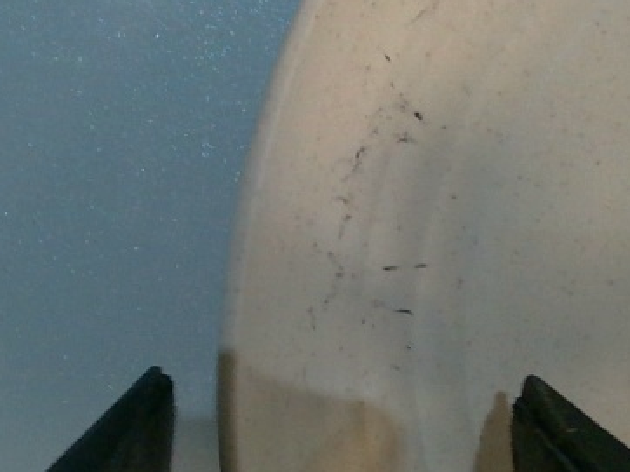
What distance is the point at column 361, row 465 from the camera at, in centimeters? 10 centimeters or so.
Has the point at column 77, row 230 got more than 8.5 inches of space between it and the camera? No.
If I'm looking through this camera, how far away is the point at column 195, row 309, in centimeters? Around 12 centimeters.
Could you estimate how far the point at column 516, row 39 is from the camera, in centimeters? The depth is 11 centimeters.
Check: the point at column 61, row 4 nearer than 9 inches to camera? Yes.
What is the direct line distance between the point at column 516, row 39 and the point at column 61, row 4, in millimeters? I'd say 73 millimeters.
